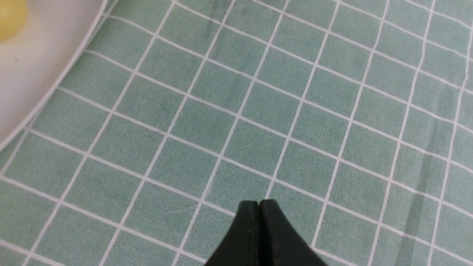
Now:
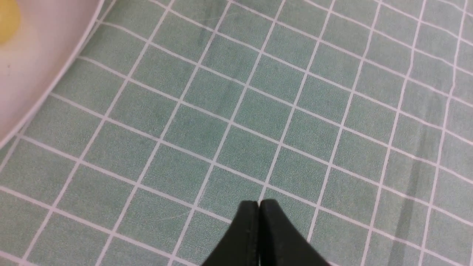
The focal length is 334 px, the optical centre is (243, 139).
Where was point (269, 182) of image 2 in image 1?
[277, 177]
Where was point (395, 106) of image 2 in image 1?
[406, 99]
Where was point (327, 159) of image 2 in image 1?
[336, 154]
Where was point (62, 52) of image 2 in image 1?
[69, 46]
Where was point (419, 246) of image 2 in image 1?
[429, 242]
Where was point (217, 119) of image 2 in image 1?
[224, 113]
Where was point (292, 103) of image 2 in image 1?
[300, 97]
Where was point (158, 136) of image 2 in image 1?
[165, 130]
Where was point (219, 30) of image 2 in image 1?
[226, 23]
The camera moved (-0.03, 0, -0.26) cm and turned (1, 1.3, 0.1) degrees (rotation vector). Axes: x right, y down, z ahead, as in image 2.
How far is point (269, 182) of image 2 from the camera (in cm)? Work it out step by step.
Same point in image 1: (277, 177)
Lens distortion: small
With the camera's turn undone = (277, 177) rotated by (-1, -1.3, -0.1) degrees = (269, 183)
Shift in y = 183 - 182 = 1 px, too small to triangulate
Estimated depth ~ 28.6 cm
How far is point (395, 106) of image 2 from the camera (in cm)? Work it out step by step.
Same point in image 1: (406, 99)
Lens distortion: small
With the camera's turn undone = (406, 99) rotated by (-1, -1.3, -0.1) degrees = (396, 105)
Shift in x = 396 - 395 = 1 px, too small to triangulate
Estimated depth ~ 33.0 cm
